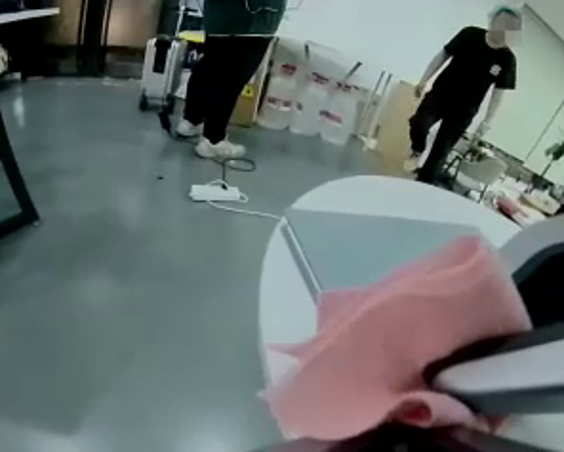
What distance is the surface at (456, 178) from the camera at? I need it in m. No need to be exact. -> 2.5 m
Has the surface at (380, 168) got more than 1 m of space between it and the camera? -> yes
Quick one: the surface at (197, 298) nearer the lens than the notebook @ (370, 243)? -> no
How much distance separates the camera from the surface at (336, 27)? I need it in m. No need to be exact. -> 2.7 m
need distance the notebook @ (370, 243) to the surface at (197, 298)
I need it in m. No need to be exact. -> 1.0 m
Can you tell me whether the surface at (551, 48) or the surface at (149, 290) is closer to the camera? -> the surface at (149, 290)
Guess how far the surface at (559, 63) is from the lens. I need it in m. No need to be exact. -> 2.7 m
